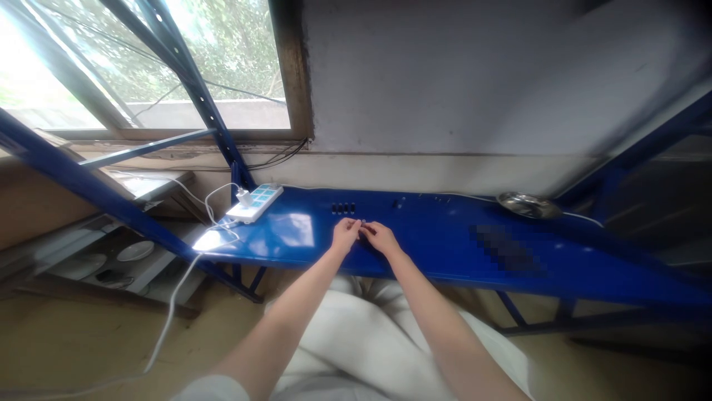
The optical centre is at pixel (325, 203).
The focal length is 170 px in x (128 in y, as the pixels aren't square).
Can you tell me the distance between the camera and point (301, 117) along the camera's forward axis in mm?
525

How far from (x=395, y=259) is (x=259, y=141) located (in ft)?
2.11

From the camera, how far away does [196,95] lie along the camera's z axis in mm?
476

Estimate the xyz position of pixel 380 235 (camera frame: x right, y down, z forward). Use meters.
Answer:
(0.128, 0.101, 0.408)

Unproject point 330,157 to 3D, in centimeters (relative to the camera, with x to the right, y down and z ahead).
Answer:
(1.4, -20.7, 60.3)

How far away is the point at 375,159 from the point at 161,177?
827mm

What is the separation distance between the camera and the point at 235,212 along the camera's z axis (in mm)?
534

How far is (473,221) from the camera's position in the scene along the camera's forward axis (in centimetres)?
55.2

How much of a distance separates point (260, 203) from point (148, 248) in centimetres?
55.9

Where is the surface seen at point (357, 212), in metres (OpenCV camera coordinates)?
(0.113, 0.047, 0.630)

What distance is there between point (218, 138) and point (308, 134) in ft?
0.96

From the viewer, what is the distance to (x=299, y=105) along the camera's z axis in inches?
19.71

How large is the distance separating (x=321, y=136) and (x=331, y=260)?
0.48m

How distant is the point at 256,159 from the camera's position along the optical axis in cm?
64.1

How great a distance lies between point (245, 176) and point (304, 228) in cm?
118.8

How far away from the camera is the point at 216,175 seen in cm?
73.5

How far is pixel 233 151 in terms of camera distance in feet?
2.02

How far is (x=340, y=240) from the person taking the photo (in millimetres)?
389
